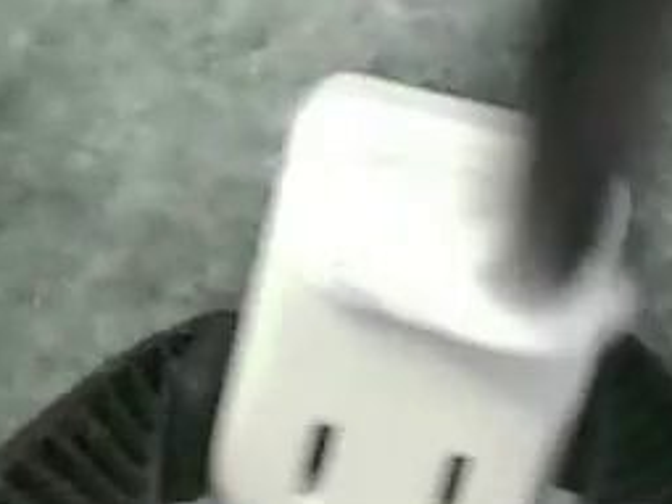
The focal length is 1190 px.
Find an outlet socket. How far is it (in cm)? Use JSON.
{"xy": [407, 402], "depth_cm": 11.2}
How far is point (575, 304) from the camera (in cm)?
11.0
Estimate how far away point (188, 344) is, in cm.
12.3
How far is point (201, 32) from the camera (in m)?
0.13
